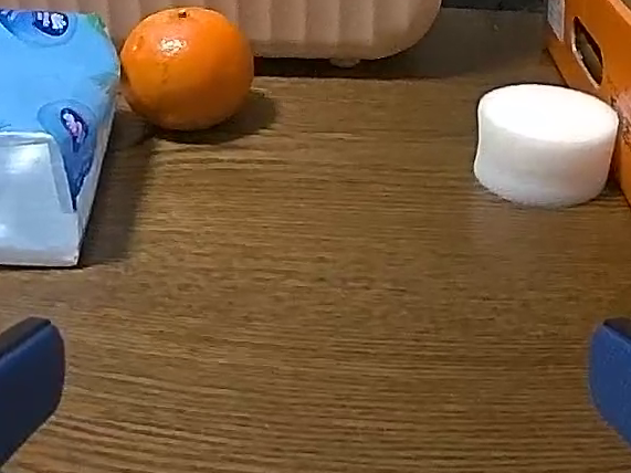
(1) Is the white round sponge seen at (545, 142) more than 80 mm in width?
Solution: no
(2) Is it left or right that the white round sponge seen at (545, 142) needs to move in order to be horizontally centred in the image?
Solution: left
